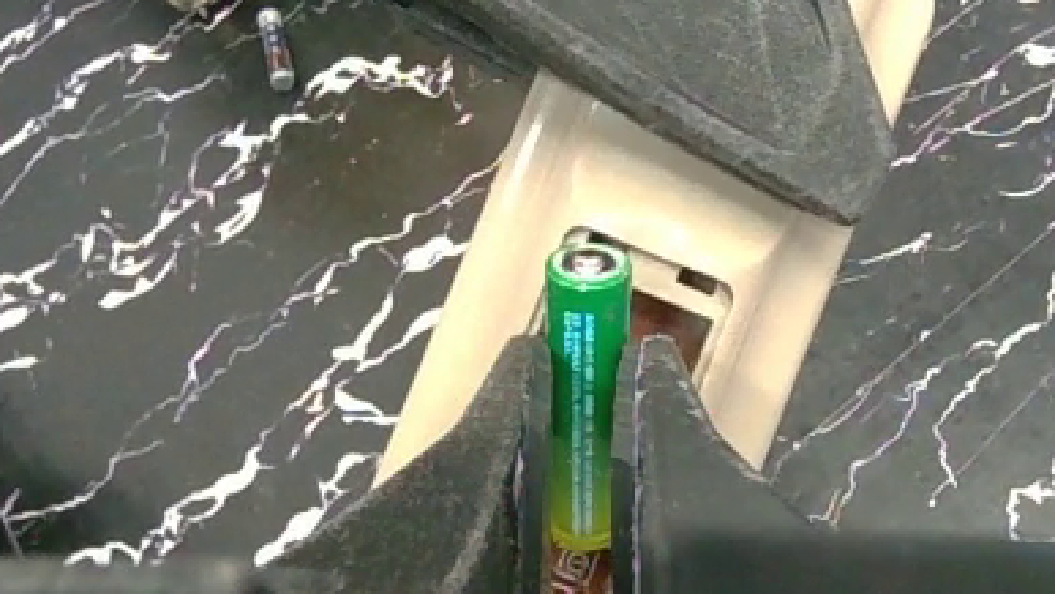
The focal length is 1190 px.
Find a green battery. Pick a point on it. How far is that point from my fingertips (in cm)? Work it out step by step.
Where the fingertips would meet: pixel (590, 365), depth ≈ 14.9 cm
Green battery: pixel (590, 279), depth ≈ 13.8 cm
Forward = object depth - fingertip depth = 13.8 - 14.9 = -1.1 cm
Right of the fingertips ≈ 0.0 cm
Down from the fingertips ≈ -1.1 cm
Straight-line distance = √(forward² + right² + down²) = √((-1.1)² + 0.0² + (-1.1)²) = 1.6 cm
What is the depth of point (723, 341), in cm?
15.6
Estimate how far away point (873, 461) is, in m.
0.391
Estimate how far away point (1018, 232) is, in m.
0.422
